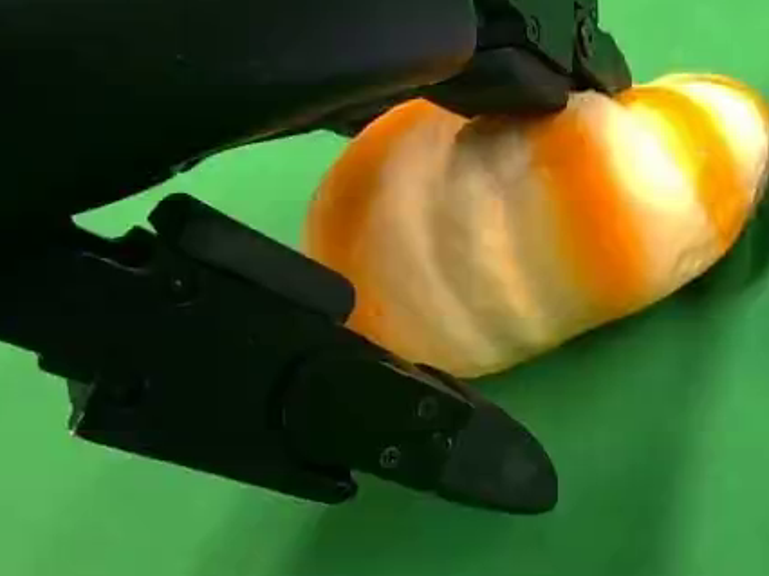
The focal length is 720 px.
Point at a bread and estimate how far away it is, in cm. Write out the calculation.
Position in the image: (533, 232)
Edges: (531, 117), (553, 347)
Span in pixels = sqrt((553 - 531)^2 + (347 - 117)^2) = 231 px
True span ≈ 4.6 cm
Depth = focal length * true span / span in pixels = 720 * 4.6 / 231 = 14.3 cm
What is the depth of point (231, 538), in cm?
15.2
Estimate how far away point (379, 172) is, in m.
0.141
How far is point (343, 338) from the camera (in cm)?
9.8
